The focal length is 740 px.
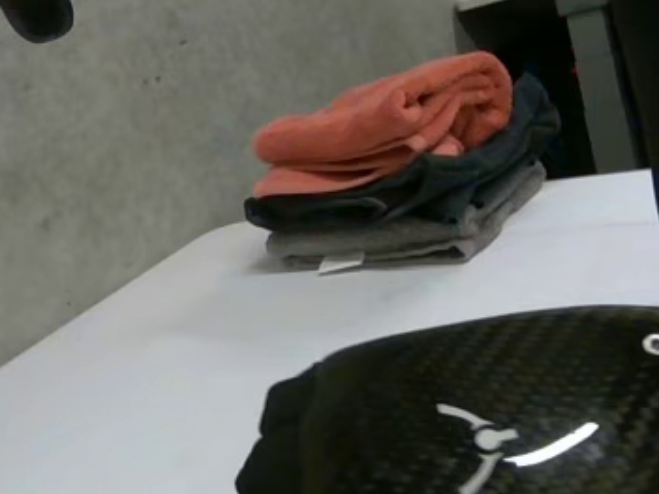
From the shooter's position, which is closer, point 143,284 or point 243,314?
point 243,314

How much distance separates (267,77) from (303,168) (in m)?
0.49

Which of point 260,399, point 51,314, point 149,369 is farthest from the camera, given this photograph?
point 51,314

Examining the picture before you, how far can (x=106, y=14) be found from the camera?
2.840 ft

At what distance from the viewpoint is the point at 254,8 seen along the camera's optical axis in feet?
3.58

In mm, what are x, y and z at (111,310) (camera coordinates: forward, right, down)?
(789, -232, 67)

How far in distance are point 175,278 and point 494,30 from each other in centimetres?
133.4

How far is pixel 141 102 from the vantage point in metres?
0.91

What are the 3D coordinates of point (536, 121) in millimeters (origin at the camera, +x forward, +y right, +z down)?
(651, 184, -113)

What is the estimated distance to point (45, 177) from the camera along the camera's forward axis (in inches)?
31.07

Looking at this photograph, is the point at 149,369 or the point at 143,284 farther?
the point at 143,284

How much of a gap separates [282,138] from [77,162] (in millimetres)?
280

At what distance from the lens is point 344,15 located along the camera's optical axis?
1.29 m

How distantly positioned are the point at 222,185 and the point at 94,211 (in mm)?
218

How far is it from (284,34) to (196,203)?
13.55 inches

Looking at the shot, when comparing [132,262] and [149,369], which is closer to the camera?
[149,369]

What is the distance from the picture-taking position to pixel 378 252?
0.65 metres

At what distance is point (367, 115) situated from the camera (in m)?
0.59

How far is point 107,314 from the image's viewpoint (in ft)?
2.56

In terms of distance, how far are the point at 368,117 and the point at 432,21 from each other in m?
1.09

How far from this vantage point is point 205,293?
73.9cm

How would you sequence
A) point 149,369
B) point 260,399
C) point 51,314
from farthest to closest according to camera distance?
point 51,314
point 149,369
point 260,399

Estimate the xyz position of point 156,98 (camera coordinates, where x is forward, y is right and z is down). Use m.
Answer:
(0.923, -0.219, -0.188)
